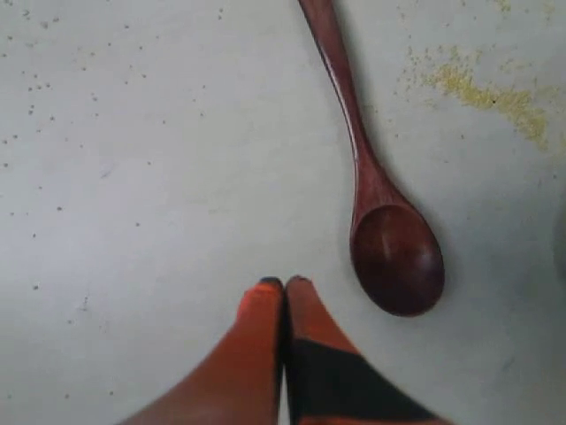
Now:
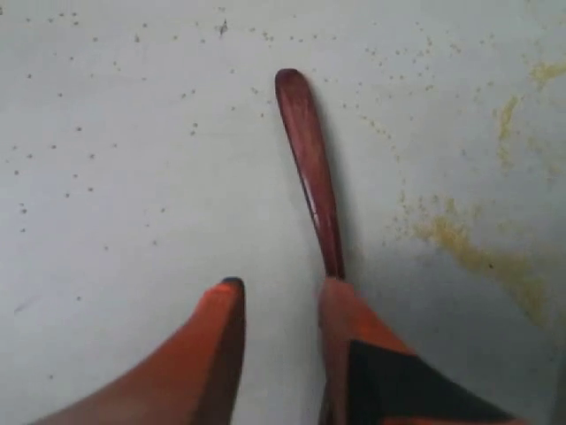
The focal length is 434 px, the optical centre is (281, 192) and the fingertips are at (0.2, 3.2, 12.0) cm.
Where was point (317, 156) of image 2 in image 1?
[328, 20]
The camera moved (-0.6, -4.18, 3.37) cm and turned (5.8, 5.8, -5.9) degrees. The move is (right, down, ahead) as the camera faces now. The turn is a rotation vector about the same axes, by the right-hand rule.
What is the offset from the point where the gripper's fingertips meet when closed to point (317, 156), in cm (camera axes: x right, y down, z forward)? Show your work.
Match in image 1: (328, 20)
Lens distortion: small
With the camera's turn undone = (328, 20) rotated by (-5.8, -5.8, 5.9) degrees = (298, 73)
Shift in y = 73 - 156 = -83 px
Pixels from centre = 73 - 192 = -119 px
Depth = (focal length * move down - pixels from centre * move ahead) / shift = (434 * (-4.18) - (-119) * 3.37) / (-83) = (-1814.12 - (-401.03)) / (-83) = -1413.09 / (-83) = 17.0 cm
Right of the camera = (x - centre x) * depth / focal length = (317 - 281) * 17.0 / 434 = 1.4 cm
Down from the camera = (y - centre y) * depth / focal length = (156 - 192) * 17.0 / 434 = -1.4 cm
From the fingertips = (right, down, depth) - fingertips = (1.4, -1.4, 17.0) - (0.2, 3.2, 12.0) = (1.2, -4.6, 5.0) cm
Between the fingers? no
